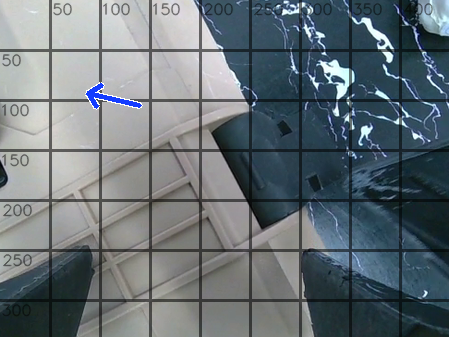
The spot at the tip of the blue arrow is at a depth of 16 centimeters.
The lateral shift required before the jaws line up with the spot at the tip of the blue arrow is 5 centimeters left.
